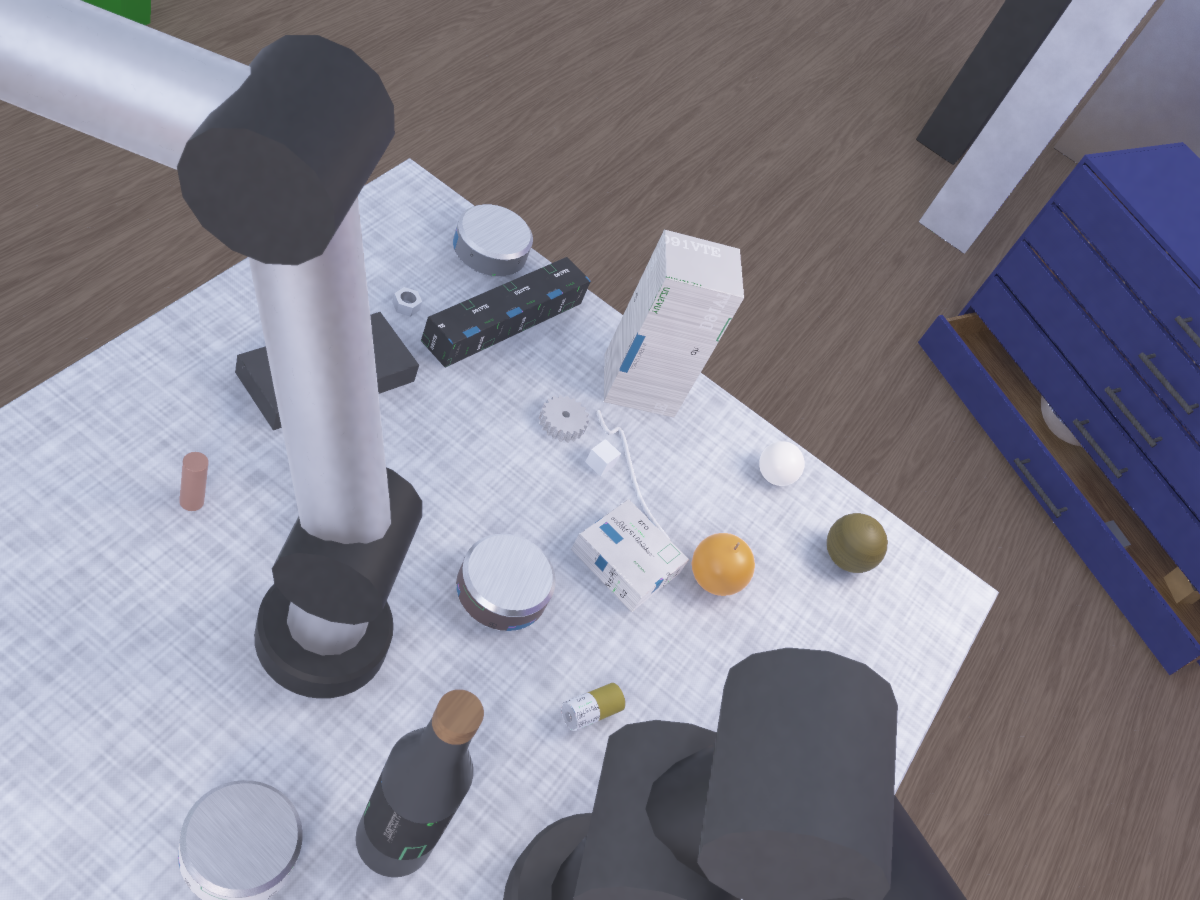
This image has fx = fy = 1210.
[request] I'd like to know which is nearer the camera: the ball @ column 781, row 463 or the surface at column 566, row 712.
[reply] The surface at column 566, row 712
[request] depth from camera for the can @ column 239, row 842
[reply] 2.8 feet
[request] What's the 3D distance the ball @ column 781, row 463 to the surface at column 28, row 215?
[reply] 4.9 feet
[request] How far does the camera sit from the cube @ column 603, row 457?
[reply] 3.9 feet
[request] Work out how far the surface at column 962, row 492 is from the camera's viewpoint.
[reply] 7.9 feet
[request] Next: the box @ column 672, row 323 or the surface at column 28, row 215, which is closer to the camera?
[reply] The box @ column 672, row 323
